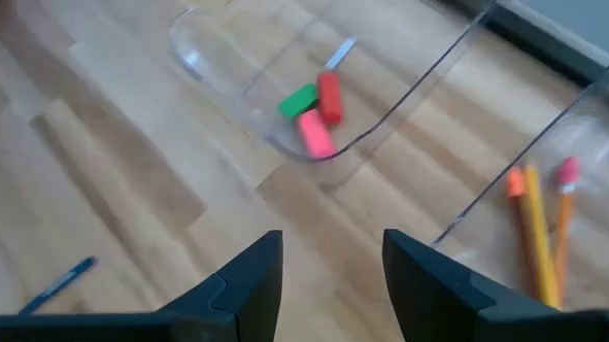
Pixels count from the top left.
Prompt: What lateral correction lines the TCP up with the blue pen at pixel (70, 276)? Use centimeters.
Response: left by 23.7 cm

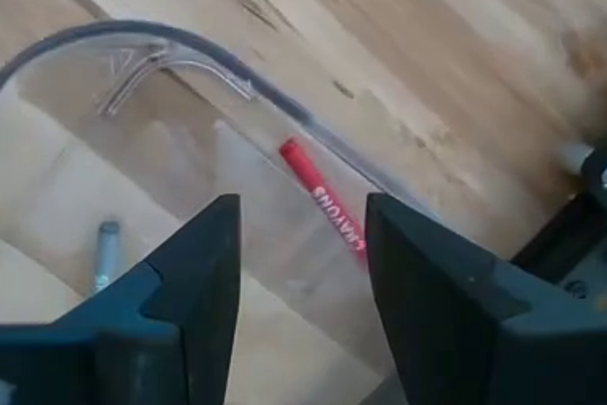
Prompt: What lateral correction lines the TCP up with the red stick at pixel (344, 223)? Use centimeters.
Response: right by 2.4 cm

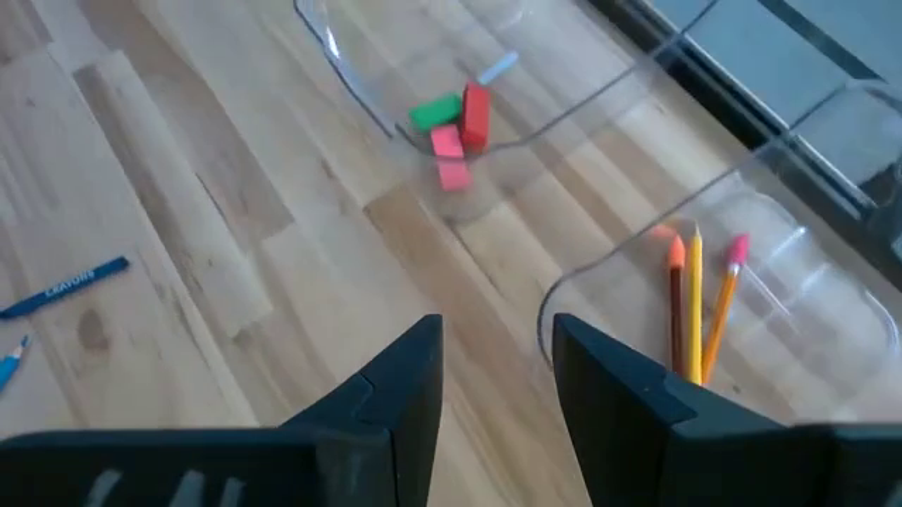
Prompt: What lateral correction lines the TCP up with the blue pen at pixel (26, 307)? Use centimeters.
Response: left by 30.7 cm

